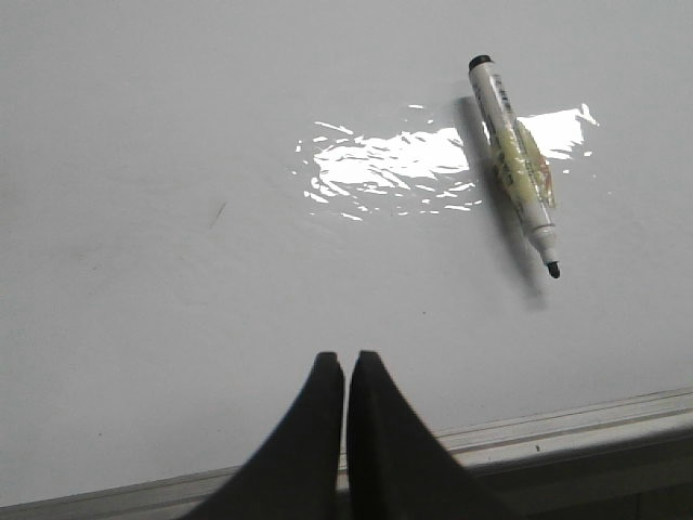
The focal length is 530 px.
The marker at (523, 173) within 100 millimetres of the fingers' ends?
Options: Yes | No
No
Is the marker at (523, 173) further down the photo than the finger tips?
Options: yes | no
no
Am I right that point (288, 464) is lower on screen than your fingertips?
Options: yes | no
yes
